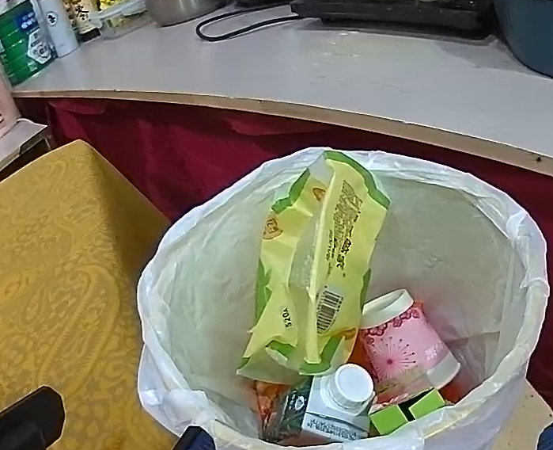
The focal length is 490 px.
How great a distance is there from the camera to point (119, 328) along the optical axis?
0.334 metres

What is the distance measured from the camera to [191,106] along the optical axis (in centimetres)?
71.6

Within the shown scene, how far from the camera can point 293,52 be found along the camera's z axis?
1.947 feet

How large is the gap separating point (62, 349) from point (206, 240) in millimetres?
134

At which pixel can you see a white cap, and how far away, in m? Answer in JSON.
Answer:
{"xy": [353, 383], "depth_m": 0.294}

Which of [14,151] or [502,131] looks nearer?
[502,131]

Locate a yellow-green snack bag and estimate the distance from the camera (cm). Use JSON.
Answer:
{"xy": [323, 257], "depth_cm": 30.4}

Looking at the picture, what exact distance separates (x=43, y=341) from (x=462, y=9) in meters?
0.526

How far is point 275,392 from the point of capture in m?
0.356

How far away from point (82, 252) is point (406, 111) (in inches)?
12.15

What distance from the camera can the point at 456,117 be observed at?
1.241 feet

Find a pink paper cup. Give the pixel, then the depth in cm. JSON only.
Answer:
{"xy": [406, 348], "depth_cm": 38.0}

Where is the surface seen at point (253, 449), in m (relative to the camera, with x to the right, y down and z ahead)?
(-0.014, 0.104, 0.214)

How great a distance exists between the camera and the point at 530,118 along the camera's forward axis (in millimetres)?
359

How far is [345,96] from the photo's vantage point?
45.3cm

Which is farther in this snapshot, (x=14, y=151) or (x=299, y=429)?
(x=14, y=151)

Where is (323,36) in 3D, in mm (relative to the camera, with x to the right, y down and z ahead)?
(53, -252, 621)

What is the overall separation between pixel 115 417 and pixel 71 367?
63 millimetres

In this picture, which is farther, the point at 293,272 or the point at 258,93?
the point at 258,93

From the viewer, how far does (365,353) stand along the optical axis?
0.394 meters

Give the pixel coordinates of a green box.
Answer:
(395, 416)

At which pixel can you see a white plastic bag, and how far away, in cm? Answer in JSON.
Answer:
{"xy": [501, 265], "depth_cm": 30.2}
